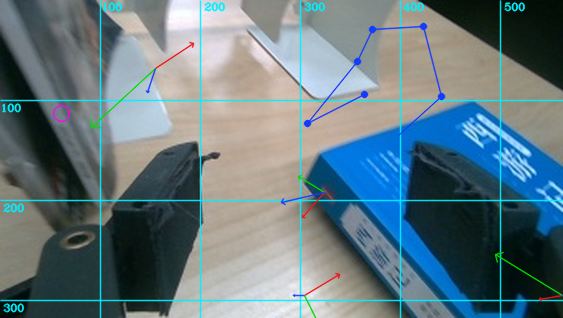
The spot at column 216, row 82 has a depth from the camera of 31.2 centimetres.
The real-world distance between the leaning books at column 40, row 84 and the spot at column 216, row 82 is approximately 19.1 centimetres.
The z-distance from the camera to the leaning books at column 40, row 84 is 12.8 centimetres.
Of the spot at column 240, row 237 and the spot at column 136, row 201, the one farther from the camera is the spot at column 240, row 237.
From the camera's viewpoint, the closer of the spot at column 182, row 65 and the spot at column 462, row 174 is the spot at column 462, row 174.
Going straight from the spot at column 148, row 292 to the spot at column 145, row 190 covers 2.0 centimetres.
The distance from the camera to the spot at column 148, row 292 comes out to 7.0 centimetres.
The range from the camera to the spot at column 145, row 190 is 7.3 centimetres.
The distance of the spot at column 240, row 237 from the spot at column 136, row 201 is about 14.9 centimetres.
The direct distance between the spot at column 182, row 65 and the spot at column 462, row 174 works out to 28.3 centimetres.
